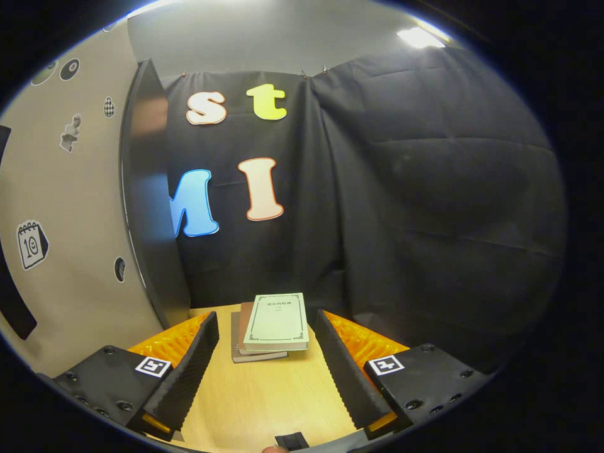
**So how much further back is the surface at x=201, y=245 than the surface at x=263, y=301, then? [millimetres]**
173 millimeters

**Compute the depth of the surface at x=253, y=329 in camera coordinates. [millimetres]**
451 millimeters

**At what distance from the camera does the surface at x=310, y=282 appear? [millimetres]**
944 millimeters

